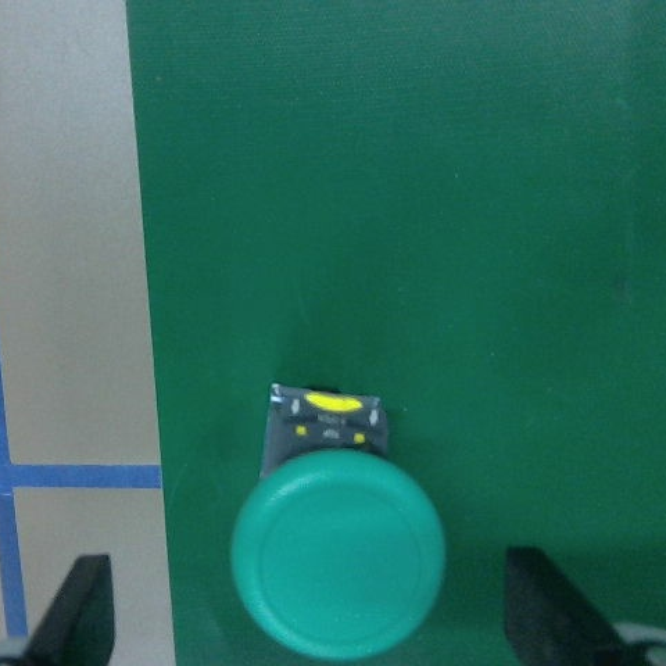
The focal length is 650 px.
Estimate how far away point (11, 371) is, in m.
0.269
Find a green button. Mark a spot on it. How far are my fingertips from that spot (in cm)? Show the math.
Where the fingertips would meet: at (304, 565), depth: about 16.0 cm
Green button: at (339, 544), depth: about 14.7 cm
Ahead = object depth - fingertip depth = 14.7 - 16.0 = -1.3 cm
Right of the fingertips: about 0.7 cm
Down from the fingertips: about -1.0 cm
Straight-line distance = sqrt(ahead^2 + right^2 + down^2) = sqrt((-1.3)^2 + 0.7^2 + (-1.0)^2) = 1.8 cm
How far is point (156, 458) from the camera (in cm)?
26.7
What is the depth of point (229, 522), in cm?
19.1
